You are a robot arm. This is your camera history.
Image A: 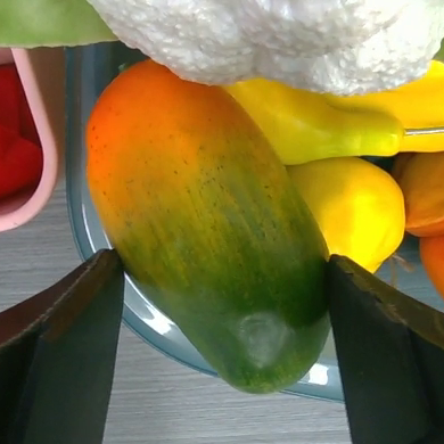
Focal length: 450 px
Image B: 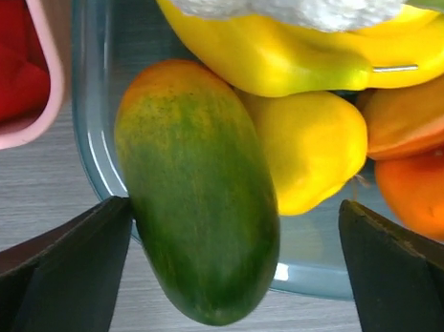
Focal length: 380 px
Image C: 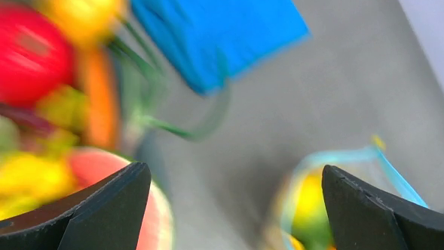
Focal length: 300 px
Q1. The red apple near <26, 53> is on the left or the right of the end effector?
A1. left

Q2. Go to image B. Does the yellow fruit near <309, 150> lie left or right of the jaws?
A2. right

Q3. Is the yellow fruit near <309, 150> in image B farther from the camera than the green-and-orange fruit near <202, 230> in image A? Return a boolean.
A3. true

